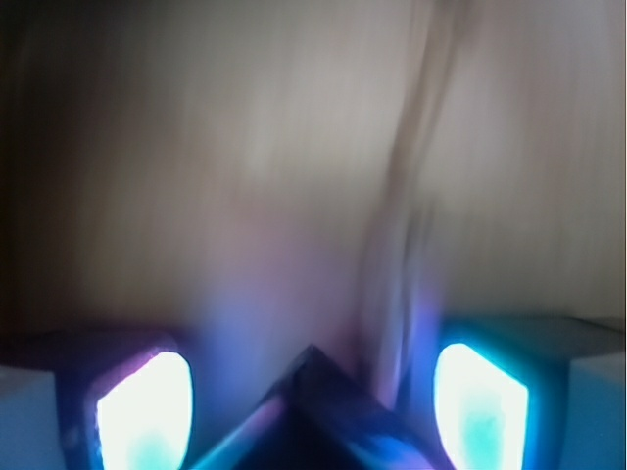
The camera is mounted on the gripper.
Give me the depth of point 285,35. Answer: Roughly 72 mm.
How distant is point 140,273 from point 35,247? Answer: Roughly 35 mm.
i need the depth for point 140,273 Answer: Roughly 84 mm.
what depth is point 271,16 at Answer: Roughly 72 mm.
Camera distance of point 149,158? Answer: Roughly 80 mm.
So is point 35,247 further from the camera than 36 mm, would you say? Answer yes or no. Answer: Yes.
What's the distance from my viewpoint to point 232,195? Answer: Roughly 78 mm.
